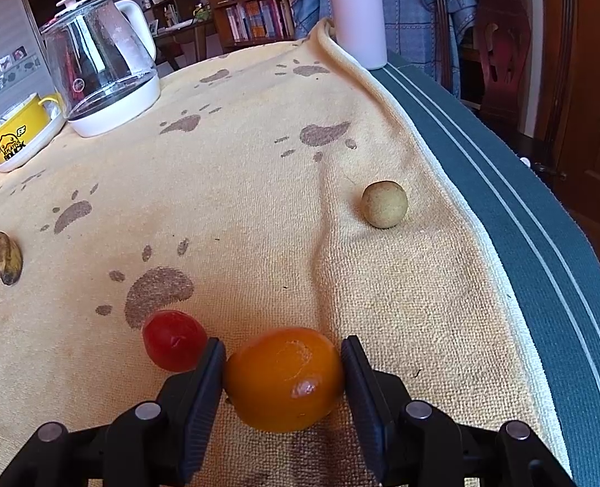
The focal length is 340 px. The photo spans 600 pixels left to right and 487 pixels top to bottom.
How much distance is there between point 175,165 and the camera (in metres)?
0.271

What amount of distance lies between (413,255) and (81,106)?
44.5cm

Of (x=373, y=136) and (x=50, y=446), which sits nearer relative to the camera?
(x=50, y=446)

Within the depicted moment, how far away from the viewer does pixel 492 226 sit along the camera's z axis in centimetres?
17.8

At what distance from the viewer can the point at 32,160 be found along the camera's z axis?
41.2 cm

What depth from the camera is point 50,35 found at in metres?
0.293

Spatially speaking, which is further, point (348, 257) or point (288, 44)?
point (288, 44)

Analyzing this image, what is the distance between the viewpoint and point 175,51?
2552 millimetres

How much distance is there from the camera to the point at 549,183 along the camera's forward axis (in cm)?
60.0

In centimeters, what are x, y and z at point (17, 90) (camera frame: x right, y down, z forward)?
(-277.6, -158.0, 226.9)

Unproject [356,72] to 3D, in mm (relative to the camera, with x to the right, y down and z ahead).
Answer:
(62, -185, 333)

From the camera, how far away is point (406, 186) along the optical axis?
0.674 feet

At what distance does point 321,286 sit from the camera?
0.522 ft

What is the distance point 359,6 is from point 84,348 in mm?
422

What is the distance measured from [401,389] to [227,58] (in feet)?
1.695

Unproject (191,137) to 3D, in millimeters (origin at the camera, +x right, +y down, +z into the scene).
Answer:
(-101, -100, 298)

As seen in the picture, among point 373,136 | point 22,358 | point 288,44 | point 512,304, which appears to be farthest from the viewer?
point 288,44

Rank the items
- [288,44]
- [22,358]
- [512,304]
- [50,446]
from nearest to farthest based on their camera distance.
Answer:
[50,446]
[512,304]
[22,358]
[288,44]

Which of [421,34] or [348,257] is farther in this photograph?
[421,34]

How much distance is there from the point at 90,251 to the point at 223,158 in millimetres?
126

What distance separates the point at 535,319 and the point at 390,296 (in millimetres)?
76

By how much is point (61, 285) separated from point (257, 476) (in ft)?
0.612

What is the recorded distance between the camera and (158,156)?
11.36 inches
